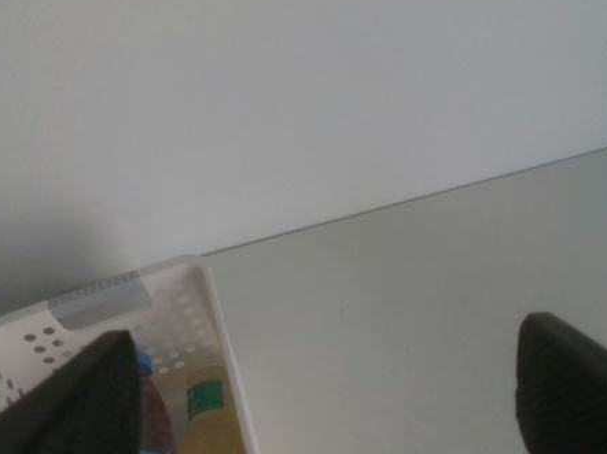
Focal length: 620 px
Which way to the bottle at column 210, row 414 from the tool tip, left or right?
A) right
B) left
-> B
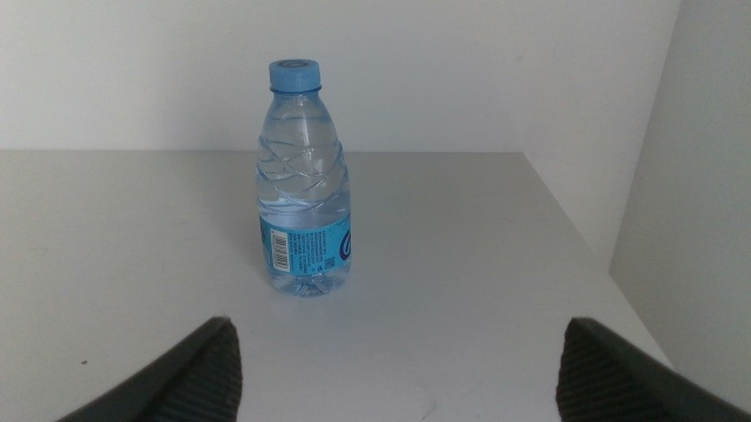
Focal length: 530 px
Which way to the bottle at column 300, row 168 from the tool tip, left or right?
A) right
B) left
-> B
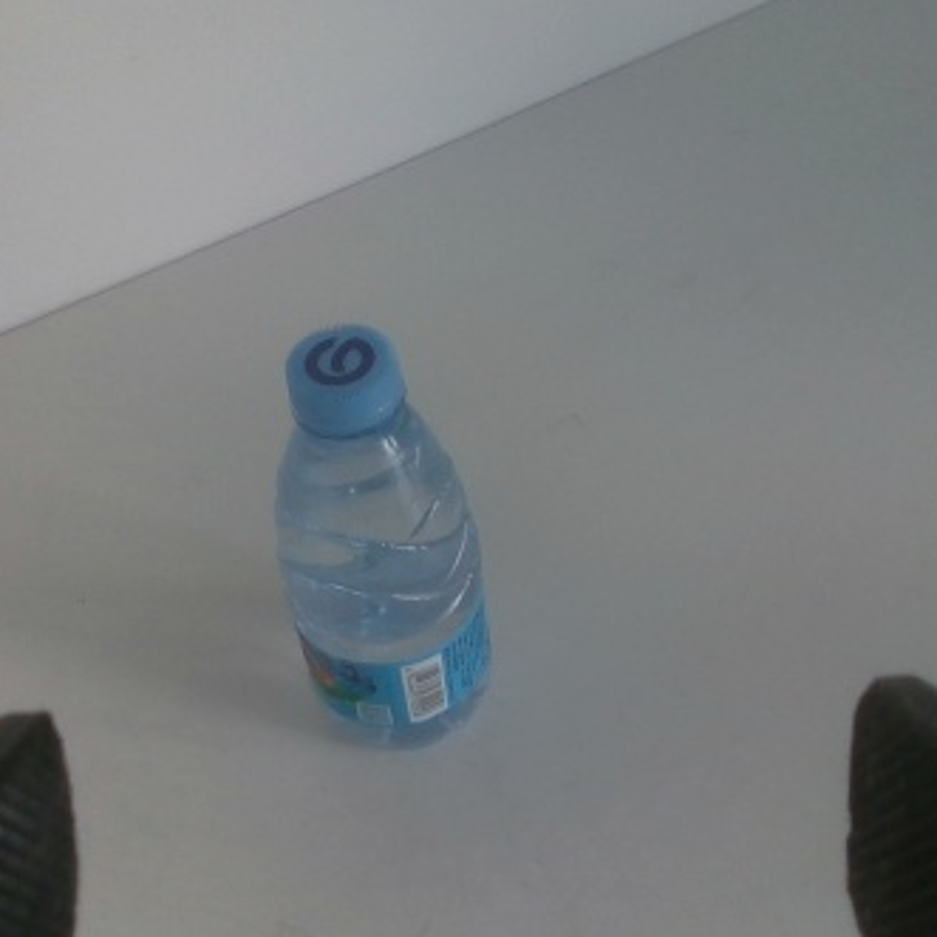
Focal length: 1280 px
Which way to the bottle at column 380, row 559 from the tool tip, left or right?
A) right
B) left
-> B
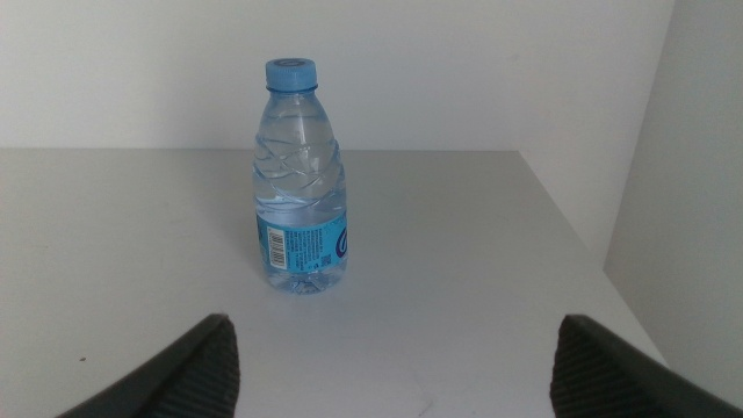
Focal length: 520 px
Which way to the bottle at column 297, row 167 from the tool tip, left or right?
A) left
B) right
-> A
